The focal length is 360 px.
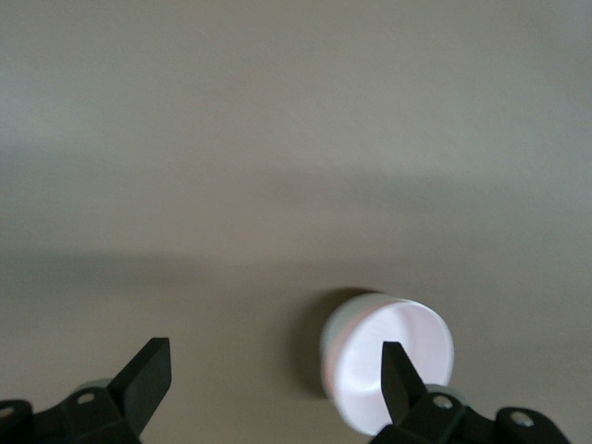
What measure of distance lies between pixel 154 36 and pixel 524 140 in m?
0.35

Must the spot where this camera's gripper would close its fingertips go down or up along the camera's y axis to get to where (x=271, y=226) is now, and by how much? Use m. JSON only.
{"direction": "up", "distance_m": 0.062}

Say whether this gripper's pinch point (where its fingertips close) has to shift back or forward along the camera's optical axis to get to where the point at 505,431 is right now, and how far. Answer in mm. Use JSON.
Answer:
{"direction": "back", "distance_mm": 71}

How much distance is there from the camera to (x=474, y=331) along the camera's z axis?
37.7 cm

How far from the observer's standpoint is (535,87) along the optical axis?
0.35 m

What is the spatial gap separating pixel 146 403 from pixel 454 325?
32.6 centimetres

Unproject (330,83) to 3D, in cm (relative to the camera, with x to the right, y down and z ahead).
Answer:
(2.7, -12.1, 30.4)

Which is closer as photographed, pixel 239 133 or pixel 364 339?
pixel 239 133

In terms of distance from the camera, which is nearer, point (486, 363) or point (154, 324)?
point (154, 324)

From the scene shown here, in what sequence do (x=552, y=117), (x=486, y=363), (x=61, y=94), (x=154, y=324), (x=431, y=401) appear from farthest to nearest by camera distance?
(x=486, y=363) > (x=552, y=117) > (x=154, y=324) > (x=61, y=94) > (x=431, y=401)

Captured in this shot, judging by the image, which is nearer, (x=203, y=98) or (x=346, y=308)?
(x=203, y=98)

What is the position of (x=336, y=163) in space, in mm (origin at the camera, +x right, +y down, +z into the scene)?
(33, -55, 316)

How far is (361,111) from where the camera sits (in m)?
0.31

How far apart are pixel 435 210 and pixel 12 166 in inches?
13.95

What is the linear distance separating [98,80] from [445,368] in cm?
37.8

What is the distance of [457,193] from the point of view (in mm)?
347

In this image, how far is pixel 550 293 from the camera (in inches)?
15.46

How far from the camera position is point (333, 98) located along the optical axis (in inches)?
12.07

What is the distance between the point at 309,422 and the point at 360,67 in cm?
33.5

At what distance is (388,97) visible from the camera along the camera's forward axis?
317 mm

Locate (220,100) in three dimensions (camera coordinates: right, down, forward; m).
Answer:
(-0.063, -0.101, 0.287)

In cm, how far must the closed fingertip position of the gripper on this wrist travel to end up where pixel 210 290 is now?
16.0

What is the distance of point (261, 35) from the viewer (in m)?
0.29

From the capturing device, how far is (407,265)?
348mm

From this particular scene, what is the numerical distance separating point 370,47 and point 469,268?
23.4 centimetres

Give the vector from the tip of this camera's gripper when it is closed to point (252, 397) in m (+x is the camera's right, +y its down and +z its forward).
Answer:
(-0.033, 0.098, 0.170)

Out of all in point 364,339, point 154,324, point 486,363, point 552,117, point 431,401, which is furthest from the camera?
point 486,363
